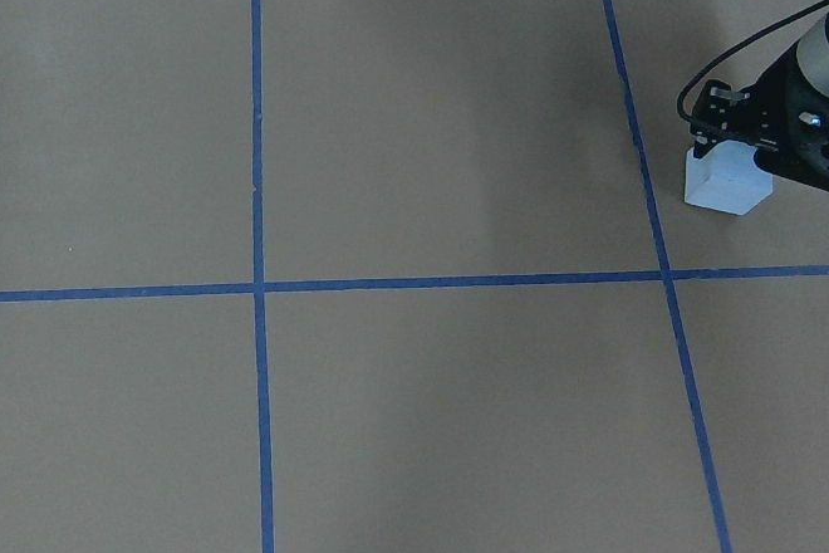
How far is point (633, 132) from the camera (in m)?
0.927
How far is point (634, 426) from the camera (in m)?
0.797
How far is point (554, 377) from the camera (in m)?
0.814
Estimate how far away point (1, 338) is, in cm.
80.7
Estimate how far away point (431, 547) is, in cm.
74.6
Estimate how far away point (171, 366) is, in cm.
80.3
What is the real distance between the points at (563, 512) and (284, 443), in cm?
25.3
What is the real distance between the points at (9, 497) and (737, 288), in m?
0.709
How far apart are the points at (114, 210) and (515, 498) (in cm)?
46.2
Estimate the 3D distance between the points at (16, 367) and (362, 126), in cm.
41.2
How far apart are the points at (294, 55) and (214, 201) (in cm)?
19.1
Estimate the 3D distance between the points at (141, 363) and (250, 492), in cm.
15.4
